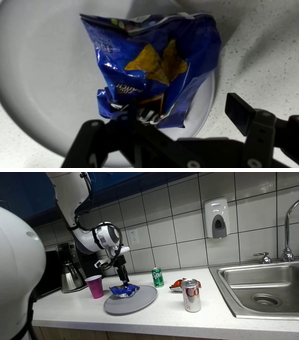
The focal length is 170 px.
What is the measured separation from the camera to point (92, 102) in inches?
8.94

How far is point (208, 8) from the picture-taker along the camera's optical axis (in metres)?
0.170

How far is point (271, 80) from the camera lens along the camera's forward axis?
0.204 meters

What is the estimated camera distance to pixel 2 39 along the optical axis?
18.6 centimetres

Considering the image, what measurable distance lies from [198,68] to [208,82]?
0.186 feet

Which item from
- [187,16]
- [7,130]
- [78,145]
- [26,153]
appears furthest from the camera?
[26,153]

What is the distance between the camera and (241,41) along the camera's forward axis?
0.184m

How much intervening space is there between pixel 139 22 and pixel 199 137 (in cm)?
19.1

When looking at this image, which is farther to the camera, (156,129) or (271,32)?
(271,32)

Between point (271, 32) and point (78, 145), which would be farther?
point (271, 32)

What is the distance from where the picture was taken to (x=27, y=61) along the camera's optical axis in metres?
0.202

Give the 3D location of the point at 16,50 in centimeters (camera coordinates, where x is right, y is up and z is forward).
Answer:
(-15.4, 3.6, 19.6)

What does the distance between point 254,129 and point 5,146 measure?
0.359 m

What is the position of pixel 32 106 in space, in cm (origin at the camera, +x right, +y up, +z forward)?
(-16.1, -3.4, 23.1)

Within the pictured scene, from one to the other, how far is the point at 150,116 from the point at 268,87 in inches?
6.03

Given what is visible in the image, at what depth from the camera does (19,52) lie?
19.7 centimetres

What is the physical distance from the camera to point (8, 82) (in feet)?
0.694

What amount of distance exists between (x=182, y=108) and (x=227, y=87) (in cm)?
6.9

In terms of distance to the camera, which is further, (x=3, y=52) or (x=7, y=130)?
(x=7, y=130)

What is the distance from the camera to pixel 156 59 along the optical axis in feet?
0.432

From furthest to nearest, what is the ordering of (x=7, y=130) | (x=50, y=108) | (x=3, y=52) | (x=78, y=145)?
(x=7, y=130) > (x=50, y=108) > (x=3, y=52) > (x=78, y=145)

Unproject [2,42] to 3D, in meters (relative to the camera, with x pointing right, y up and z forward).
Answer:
(-0.164, 0.043, 0.188)

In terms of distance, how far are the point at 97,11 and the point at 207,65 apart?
0.121 meters
